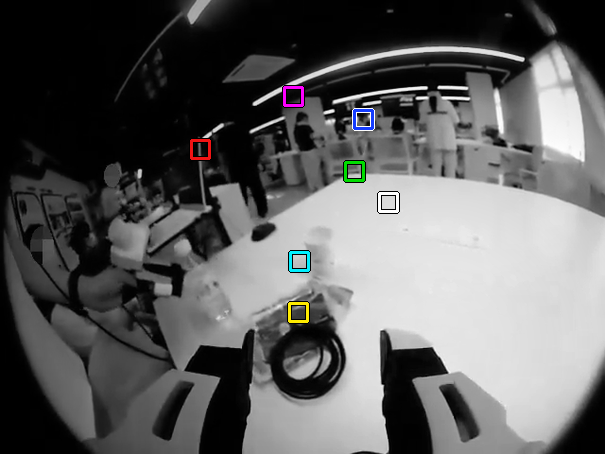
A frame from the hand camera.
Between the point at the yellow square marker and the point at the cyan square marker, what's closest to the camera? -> point at the yellow square marker
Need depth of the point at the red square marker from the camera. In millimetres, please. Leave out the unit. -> 540
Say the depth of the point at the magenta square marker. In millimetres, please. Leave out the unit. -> 4430
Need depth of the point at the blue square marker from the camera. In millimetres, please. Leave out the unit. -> 2915
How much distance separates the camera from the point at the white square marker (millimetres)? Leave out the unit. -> 679
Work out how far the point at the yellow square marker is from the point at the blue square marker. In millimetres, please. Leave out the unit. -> 3477
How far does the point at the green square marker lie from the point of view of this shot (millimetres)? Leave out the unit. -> 2762
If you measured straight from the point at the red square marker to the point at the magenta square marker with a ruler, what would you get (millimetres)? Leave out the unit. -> 5254
